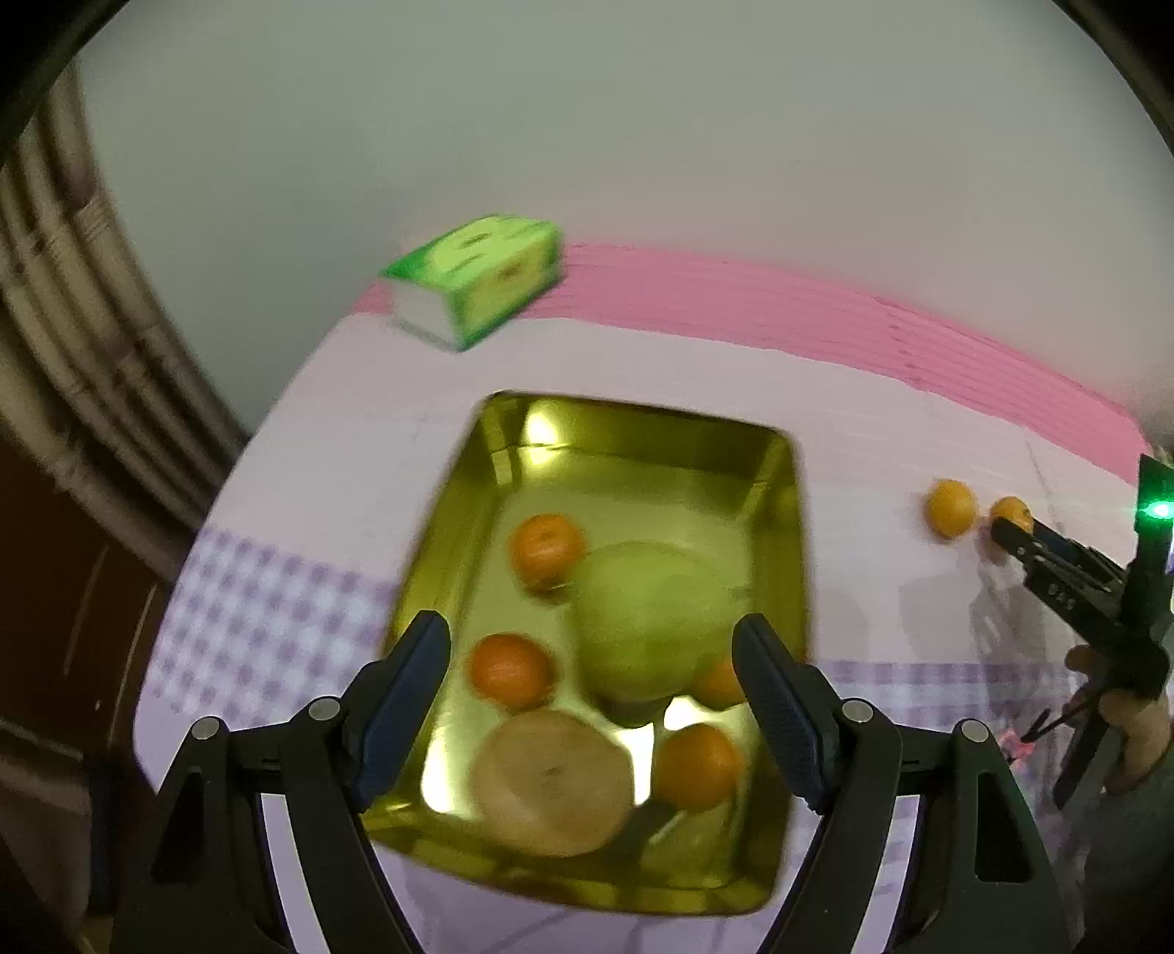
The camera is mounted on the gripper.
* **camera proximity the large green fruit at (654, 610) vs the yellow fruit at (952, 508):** large green fruit
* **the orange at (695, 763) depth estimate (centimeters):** 15.4
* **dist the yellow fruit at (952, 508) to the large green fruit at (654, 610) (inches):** 9.1
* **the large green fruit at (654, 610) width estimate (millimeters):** 56
